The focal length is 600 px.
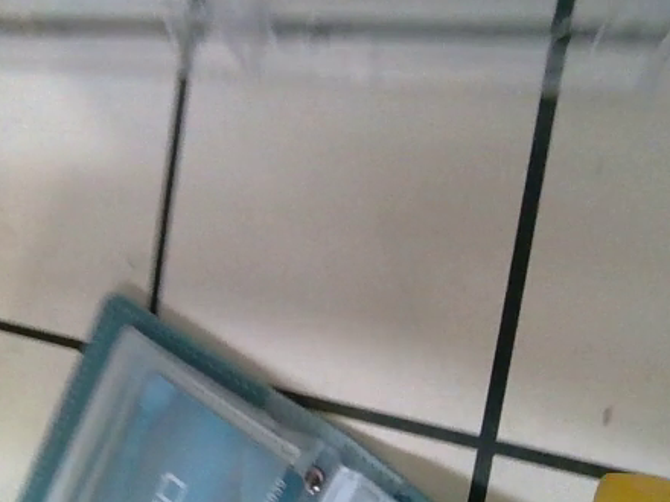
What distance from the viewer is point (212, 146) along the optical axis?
6.80 inches

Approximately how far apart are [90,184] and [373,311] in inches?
3.83

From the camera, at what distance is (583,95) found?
147mm

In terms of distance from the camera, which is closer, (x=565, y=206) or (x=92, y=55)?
(x=565, y=206)

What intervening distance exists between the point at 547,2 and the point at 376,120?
4.7 centimetres

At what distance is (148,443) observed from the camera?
0.531 feet

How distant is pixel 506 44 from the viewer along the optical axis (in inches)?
5.99

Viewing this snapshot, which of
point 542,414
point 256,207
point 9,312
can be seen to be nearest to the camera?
point 542,414

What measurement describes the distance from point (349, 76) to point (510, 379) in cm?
8.7

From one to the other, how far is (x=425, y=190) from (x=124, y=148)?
3.62 inches

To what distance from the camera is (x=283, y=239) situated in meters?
0.17

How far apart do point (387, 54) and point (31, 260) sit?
128mm

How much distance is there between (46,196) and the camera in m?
0.19

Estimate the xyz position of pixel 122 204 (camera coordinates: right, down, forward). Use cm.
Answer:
(-6.5, -1.4, 18.0)

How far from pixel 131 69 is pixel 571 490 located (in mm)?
167

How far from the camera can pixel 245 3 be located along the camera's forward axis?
170mm

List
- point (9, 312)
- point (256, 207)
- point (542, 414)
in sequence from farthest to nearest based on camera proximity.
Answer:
point (9, 312) → point (256, 207) → point (542, 414)

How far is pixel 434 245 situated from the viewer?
15.5cm

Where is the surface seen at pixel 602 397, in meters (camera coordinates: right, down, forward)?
(0.062, 0.034, 0.143)

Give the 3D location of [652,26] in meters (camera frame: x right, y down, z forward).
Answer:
(0.070, -0.050, 0.144)

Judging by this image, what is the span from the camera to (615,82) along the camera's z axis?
0.478ft

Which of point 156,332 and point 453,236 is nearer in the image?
point 453,236
